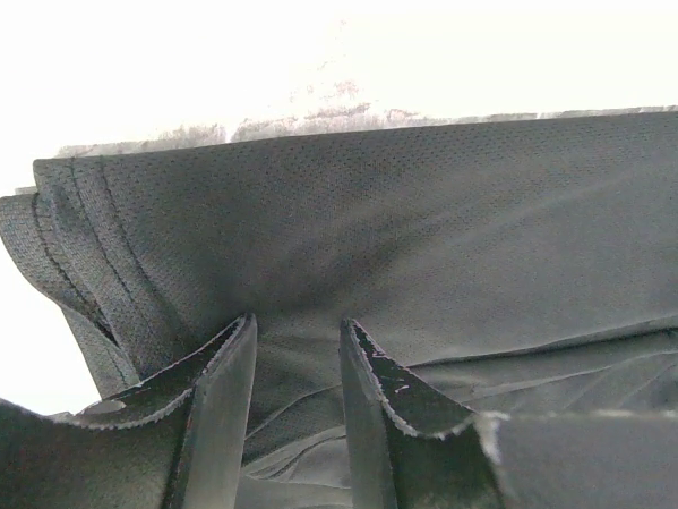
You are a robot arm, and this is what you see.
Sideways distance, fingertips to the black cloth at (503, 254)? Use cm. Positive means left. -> -7.3
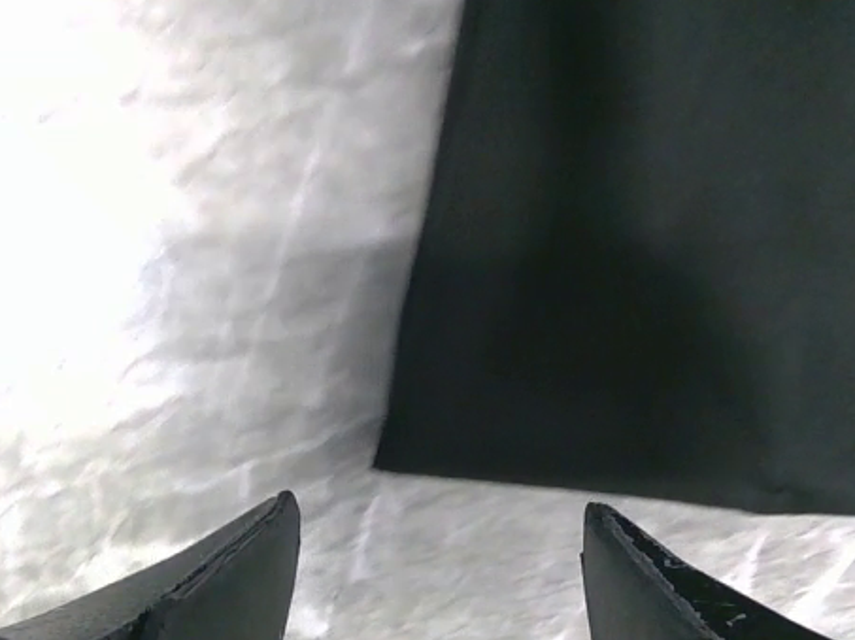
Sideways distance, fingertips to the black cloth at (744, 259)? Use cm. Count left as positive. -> -6.6
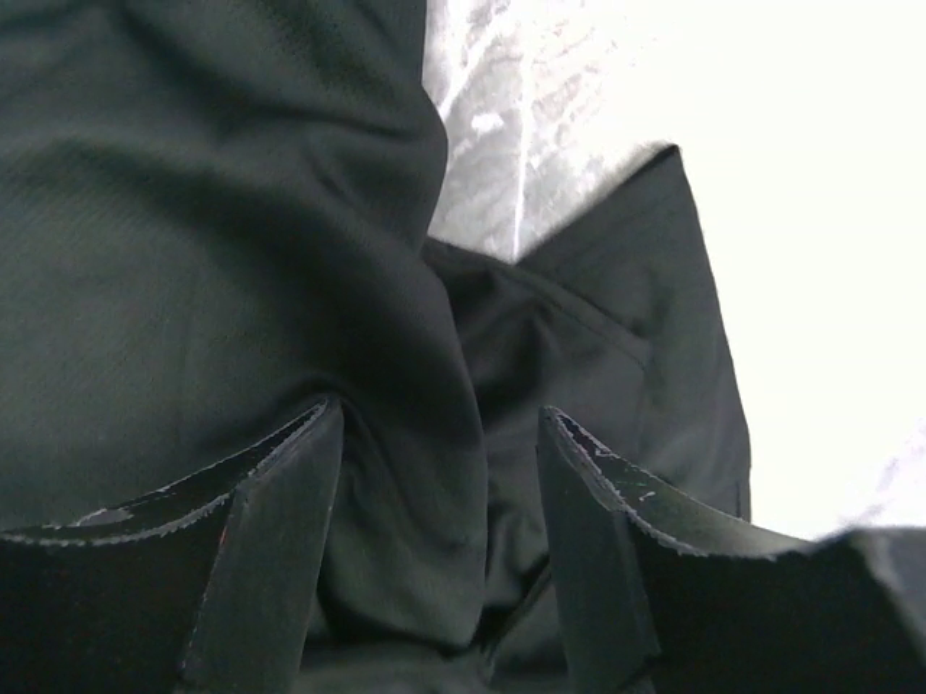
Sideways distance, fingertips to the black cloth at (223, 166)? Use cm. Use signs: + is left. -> 4.7
